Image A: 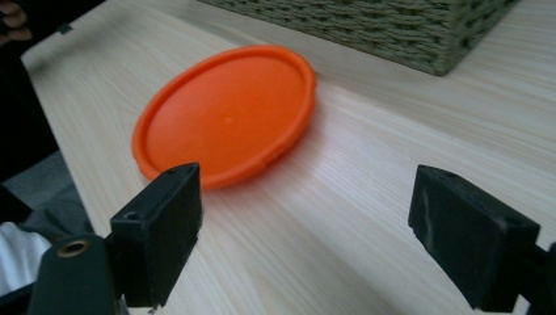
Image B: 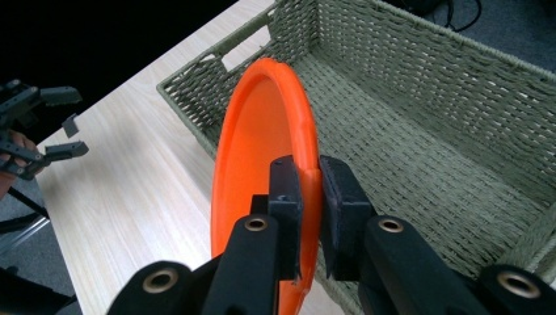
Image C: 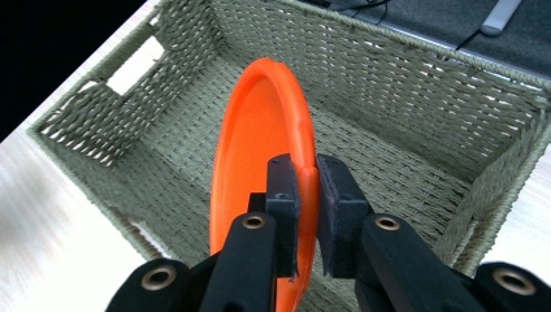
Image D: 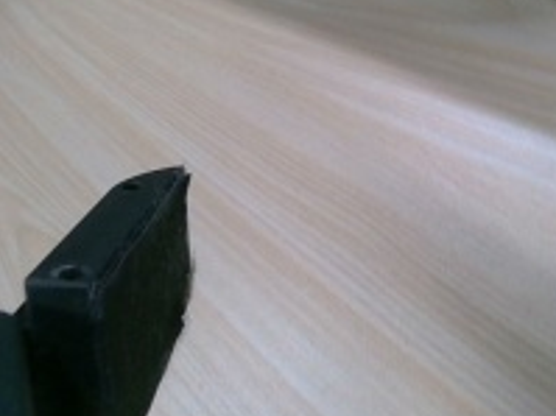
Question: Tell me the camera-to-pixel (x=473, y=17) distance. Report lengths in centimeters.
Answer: I'd say 19.1 centimeters.

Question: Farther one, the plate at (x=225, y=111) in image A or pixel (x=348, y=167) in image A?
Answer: the plate at (x=225, y=111) in image A

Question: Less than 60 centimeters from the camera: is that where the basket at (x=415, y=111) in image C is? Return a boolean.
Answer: True

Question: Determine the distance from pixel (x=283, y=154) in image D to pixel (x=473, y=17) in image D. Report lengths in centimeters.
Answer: Best guess: 7.8 centimeters.

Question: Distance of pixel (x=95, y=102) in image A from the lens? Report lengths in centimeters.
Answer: Depth: 32.7 centimeters.

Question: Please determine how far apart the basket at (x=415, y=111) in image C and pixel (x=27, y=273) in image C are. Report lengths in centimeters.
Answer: roughly 50.8 centimeters

